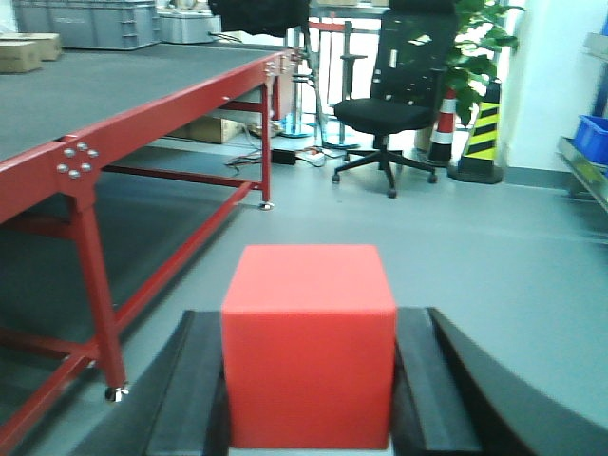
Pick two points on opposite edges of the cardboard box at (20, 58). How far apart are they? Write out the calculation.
True span ≈ 11.1 cm
Edges: (20, 41), (20, 72)
Span in pixels = 72 − 41 = 31 px
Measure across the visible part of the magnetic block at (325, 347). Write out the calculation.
True span ≈ 3.2 cm
Edges: (223, 347), (393, 347)
Span in pixels = 393 − 223 = 170 px
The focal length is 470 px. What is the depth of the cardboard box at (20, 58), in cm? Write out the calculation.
Depth = focal length × true span / span in pixels = 470 × 11.1 / 31 = 168.3 cm
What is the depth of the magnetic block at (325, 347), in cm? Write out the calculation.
Depth = focal length × true span / span in pixels = 470 × 3.2 / 170 = 8.8 cm
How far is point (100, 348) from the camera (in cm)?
128.5
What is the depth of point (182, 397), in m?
0.085
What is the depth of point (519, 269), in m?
2.035
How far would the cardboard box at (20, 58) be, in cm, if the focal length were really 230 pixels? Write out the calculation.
Depth = focal length × true span / span in pixels = 230 × 11.1 / 31 = 82.4 cm
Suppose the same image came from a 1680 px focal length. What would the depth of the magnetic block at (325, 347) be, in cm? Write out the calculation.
Depth = focal length × true span / span in pixels = 1680 × 3.2 / 170 = 31.6 cm
